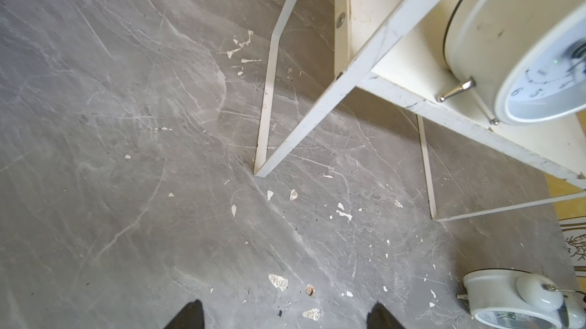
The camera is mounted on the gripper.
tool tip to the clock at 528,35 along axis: 51mm.
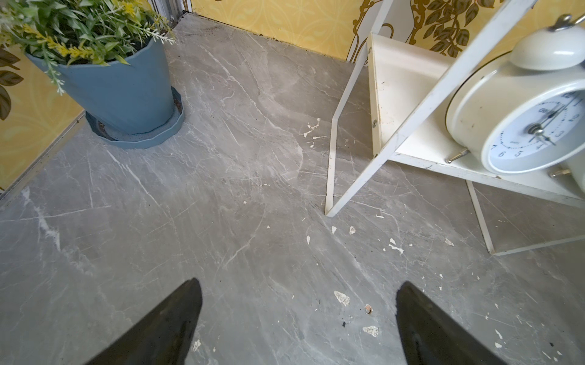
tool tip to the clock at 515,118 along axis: 71mm.
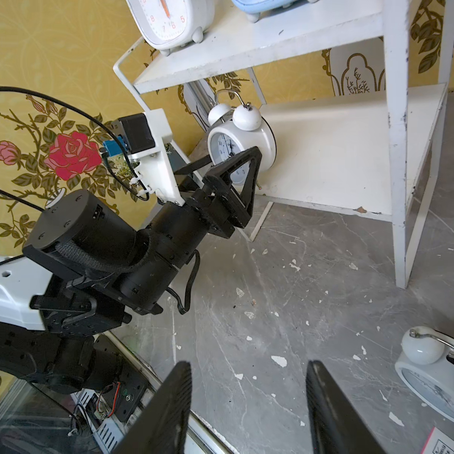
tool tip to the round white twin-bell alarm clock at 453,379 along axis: 91mm.
